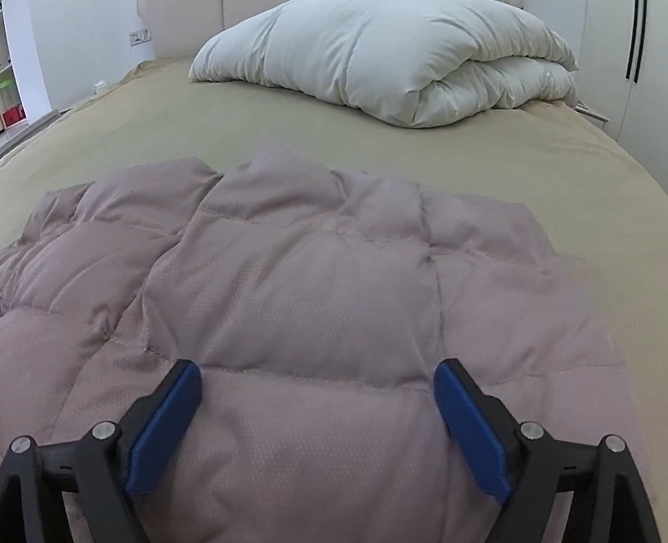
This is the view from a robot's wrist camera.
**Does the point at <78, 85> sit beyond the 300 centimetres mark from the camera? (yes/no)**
No

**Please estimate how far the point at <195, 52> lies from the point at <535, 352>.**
Measured point to point, the point at <195, 52> and the point at <535, 352> are 178.9 centimetres apart.

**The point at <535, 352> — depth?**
The camera is separated from the point at <535, 352> by 12.8 centimetres.

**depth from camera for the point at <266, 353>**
The point at <266, 353> sits 12.2 centimetres from the camera.

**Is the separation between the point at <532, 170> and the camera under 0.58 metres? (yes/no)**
Yes

